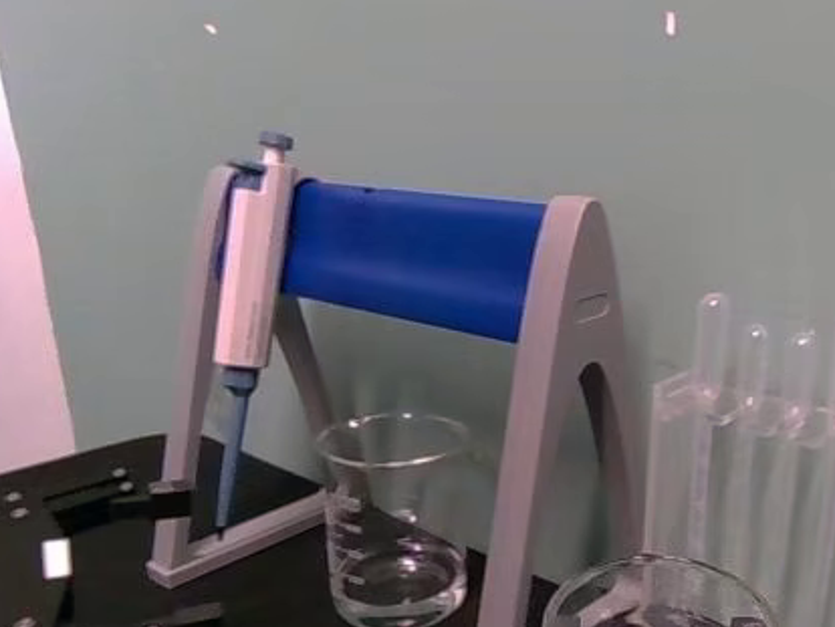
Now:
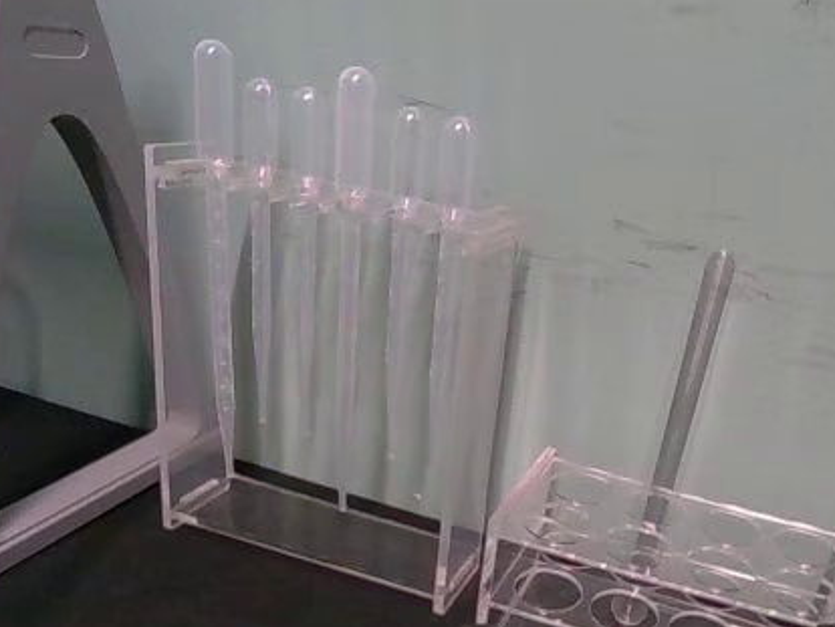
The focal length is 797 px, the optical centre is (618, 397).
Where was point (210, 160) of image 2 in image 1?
[699, 390]
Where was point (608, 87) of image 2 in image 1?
out of view
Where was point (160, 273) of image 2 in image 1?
[654, 489]
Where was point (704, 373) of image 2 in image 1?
out of view
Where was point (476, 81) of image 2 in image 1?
out of view
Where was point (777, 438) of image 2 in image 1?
out of view
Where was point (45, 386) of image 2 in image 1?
hidden
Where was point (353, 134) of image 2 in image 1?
out of view
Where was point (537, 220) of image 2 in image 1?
out of view
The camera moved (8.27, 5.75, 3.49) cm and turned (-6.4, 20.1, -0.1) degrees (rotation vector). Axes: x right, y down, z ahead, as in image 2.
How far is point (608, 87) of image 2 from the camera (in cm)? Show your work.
In image 1: out of view, so can't triangulate
Estimated depth ≈ 34.6 cm
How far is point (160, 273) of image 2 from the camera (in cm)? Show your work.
In image 1: (654, 489)
Lens distortion: small
Without the rotation = (654, 489) rotated by (6.4, -20.1, 0.1) degrees = (367, 401)
Disparity in x = 367 - 160 = 207 px
Pixels from centre = 367 - 618 = -251 px
Depth = (focal length * move right - pixels from centre * move ahead) / disparity = (797 * 8.27 - (-251) * 3.49) / 207 = (6591.19 - (-875.99)) / 207 = 7467.18 / 207 = 36.1 cm
